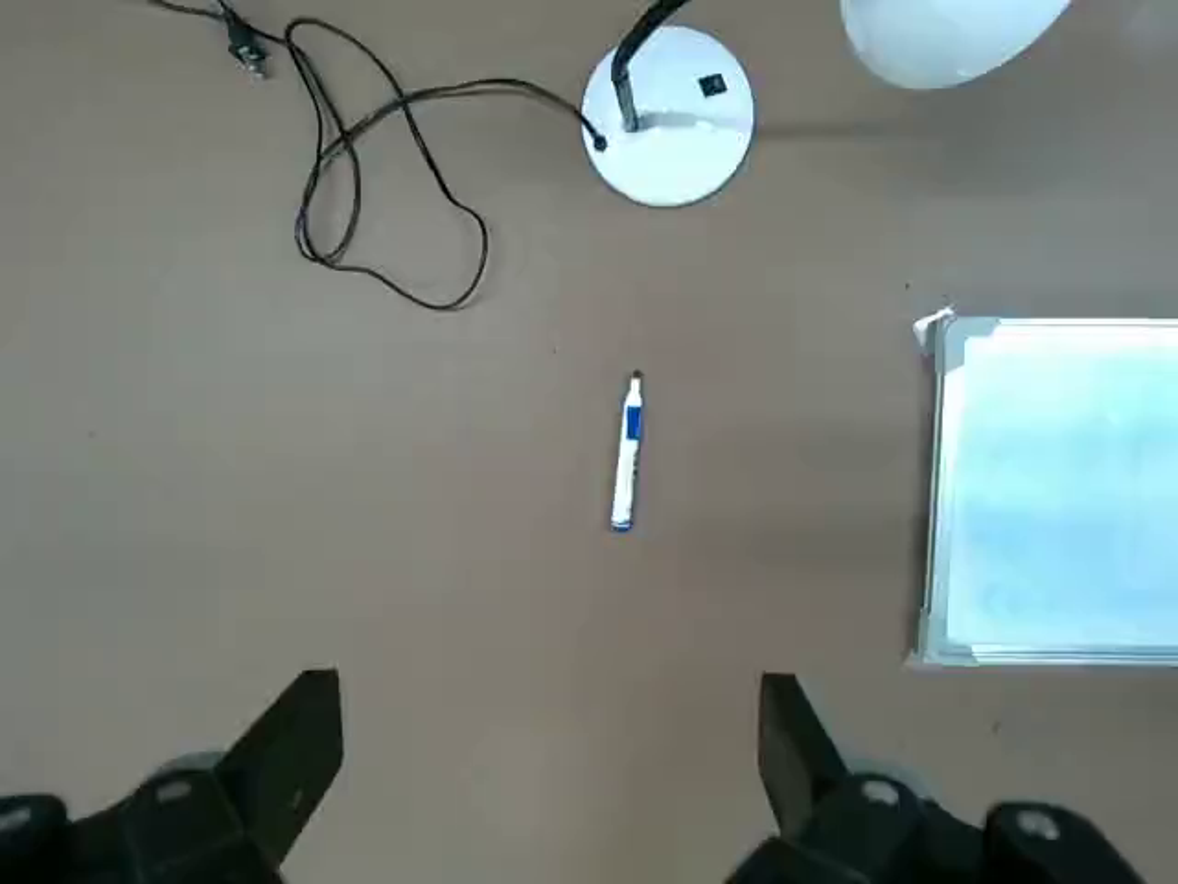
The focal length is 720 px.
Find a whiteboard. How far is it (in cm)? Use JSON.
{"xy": [1050, 487], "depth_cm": 59.4}
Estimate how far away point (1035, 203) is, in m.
0.585
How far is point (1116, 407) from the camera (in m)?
0.587
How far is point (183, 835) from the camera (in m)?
0.085
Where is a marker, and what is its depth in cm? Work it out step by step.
Pixel: (626, 455)
Opposite edges: (620, 531), (636, 370)
Size in the image = sqrt((636 - 620)^2 + (531 - 370)^2) = 162 px
Actual size ≈ 13.9 cm
Distance = focal length * actual size / size in the image = 720 * 13.9 / 162 = 61.8 cm
